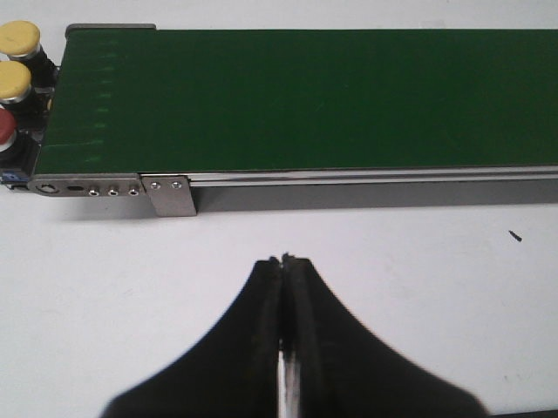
Question: For the spot at (138, 120) and the spot at (240, 22), whose distance to the camera is larger?
Answer: The spot at (240, 22) is farther.

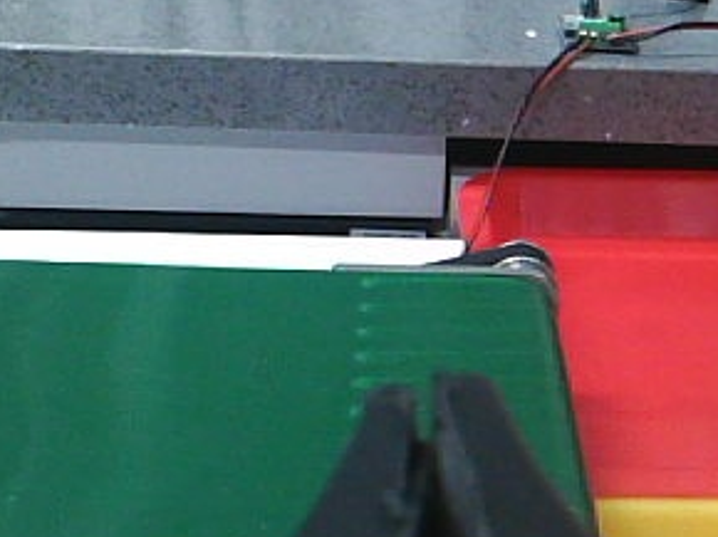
Question: For the spot at (179, 253) and the spot at (30, 513), whose distance to the camera is larger?
Answer: The spot at (179, 253) is farther.

